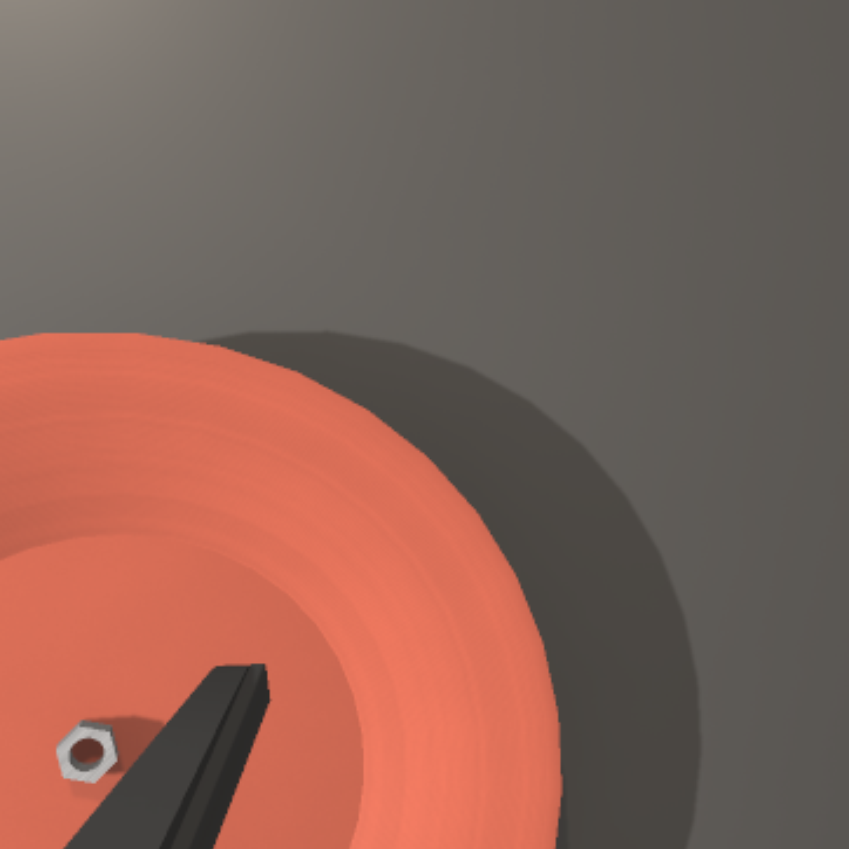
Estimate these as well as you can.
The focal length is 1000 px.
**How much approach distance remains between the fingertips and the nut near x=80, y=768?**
approximately 5.0 centimetres

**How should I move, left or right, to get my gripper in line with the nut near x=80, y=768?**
left

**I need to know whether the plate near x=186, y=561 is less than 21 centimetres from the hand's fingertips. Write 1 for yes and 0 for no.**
1

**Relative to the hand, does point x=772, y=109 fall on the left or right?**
right

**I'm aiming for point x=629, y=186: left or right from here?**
right

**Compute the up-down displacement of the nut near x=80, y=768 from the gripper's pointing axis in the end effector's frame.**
5.9 centimetres down

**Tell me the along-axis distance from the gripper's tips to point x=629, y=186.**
approximately 14.2 centimetres

